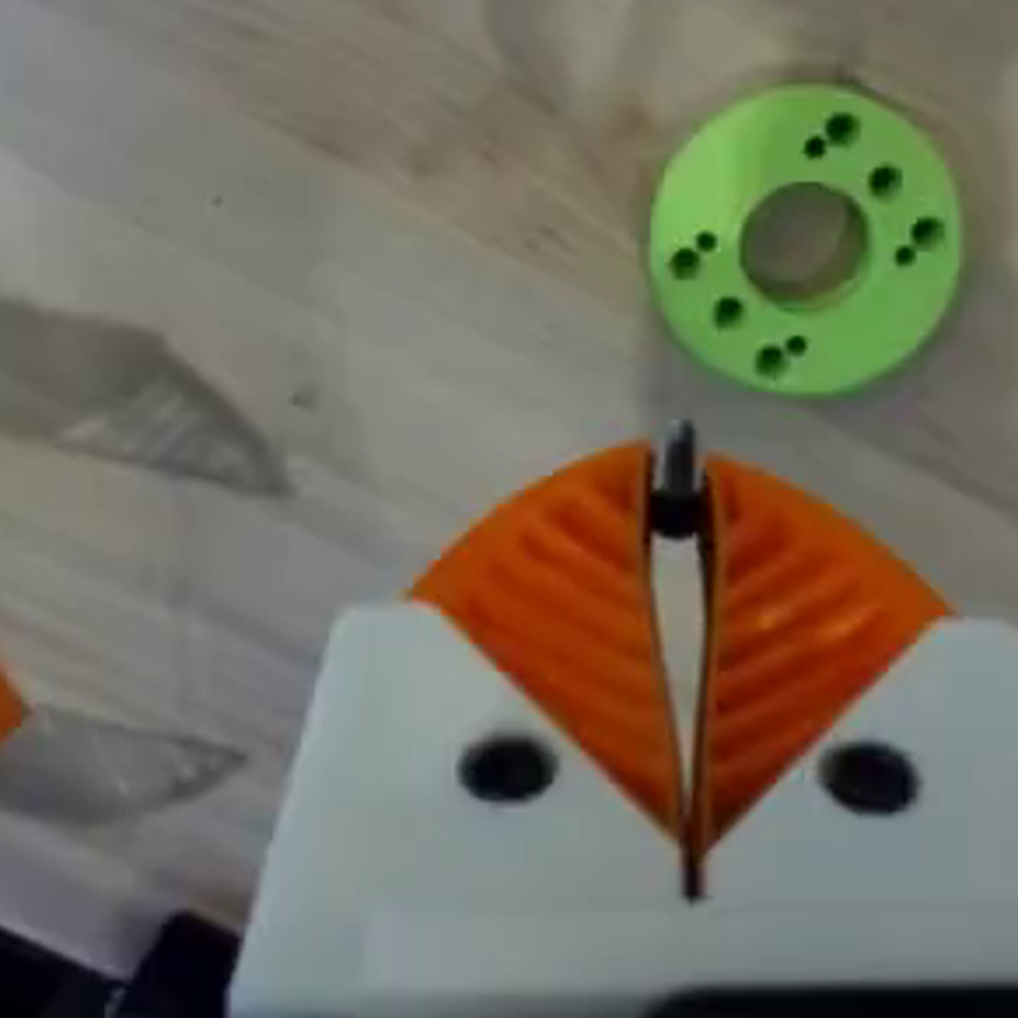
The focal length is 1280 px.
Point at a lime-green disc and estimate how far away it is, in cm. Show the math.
Pixel: (813, 134)
Edge pixels: (652, 239), (960, 239)
Span in the image = 960 - 652 = 308 px
Physical span ≈ 8.6 cm
Distance = focal length * physical span / span in the image = 1280 * 8.6 / 308 = 35.7 cm
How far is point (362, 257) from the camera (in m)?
0.384
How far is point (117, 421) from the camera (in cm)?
40.5
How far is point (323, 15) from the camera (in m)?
0.360
